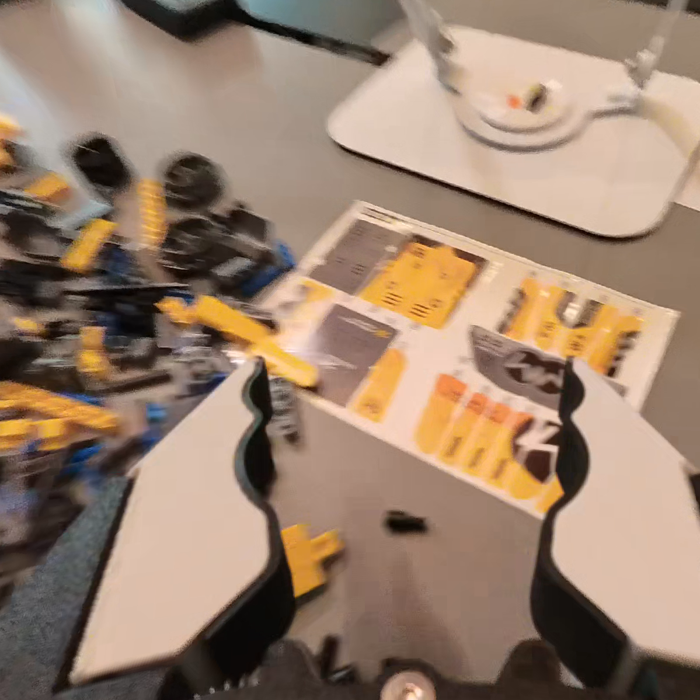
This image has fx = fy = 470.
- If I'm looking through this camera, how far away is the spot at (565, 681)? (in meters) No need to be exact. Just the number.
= 0.14
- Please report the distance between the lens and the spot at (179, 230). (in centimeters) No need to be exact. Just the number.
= 29
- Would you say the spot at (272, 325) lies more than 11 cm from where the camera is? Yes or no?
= Yes.
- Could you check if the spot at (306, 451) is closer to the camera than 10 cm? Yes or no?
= No.
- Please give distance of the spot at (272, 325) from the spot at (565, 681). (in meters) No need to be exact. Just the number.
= 0.20
